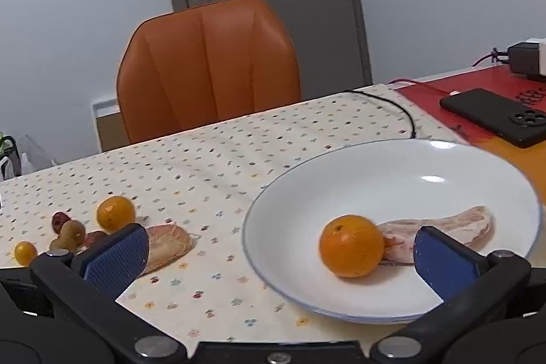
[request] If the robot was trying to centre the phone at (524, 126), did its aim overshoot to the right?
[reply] no
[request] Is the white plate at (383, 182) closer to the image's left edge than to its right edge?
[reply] no
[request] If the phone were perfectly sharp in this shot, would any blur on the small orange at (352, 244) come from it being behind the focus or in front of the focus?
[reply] in front of the focus
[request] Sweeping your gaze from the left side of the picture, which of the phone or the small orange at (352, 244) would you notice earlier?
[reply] the small orange
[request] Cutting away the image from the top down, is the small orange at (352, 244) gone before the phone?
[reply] no
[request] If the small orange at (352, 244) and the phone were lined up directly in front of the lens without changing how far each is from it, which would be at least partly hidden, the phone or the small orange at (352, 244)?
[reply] the phone
